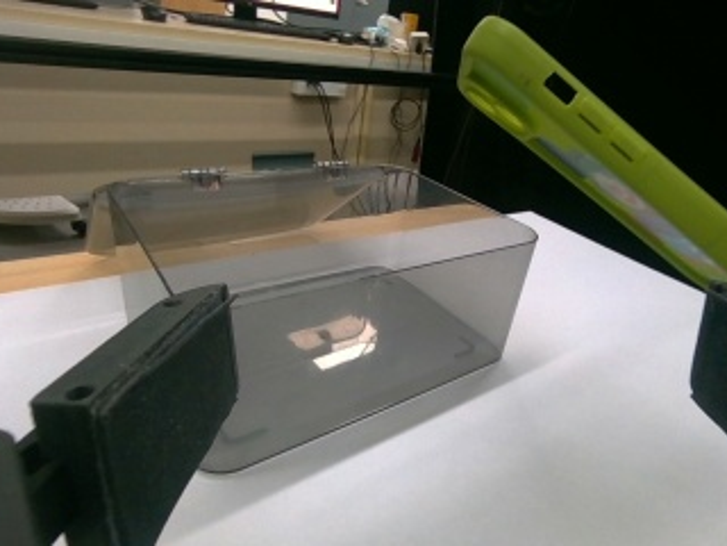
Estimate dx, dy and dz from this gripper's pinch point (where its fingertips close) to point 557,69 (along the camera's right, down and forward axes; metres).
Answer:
(0.041, -0.072, 0.038)

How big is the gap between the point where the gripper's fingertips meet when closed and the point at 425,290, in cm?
15.7

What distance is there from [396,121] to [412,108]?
82mm

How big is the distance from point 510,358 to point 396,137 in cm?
157.8

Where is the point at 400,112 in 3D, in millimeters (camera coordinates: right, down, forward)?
(140, -583, 1789)

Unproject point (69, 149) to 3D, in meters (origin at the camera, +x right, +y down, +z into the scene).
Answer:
(-0.729, -0.309, 1.298)

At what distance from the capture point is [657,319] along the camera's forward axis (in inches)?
17.08

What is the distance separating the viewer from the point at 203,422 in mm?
80

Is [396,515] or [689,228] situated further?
[396,515]

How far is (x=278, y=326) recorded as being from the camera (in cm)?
22.6

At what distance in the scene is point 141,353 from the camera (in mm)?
68

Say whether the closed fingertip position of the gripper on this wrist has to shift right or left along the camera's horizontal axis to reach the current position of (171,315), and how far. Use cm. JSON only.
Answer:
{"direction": "left", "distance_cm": 5.0}

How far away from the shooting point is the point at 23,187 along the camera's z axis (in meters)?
1.291

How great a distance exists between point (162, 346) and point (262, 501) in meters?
0.196

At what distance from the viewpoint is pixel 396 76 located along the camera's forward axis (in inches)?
51.87

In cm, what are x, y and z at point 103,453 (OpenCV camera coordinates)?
(-2.9, 2.0, 5.9)

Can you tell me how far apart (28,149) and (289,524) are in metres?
1.341

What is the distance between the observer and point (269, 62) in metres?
1.125

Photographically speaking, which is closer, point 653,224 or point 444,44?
point 653,224

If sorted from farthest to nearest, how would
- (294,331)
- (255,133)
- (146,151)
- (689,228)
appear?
(255,133), (146,151), (294,331), (689,228)

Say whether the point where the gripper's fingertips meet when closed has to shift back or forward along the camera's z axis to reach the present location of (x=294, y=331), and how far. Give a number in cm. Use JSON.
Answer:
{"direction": "forward", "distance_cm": 12.0}

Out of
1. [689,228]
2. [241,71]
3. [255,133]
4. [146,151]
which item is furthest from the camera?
[255,133]

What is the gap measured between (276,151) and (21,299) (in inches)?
51.14

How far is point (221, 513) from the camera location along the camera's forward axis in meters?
0.233

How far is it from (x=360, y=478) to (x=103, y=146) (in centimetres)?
134.2

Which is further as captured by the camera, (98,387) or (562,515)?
(562,515)

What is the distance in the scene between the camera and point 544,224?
0.642 meters
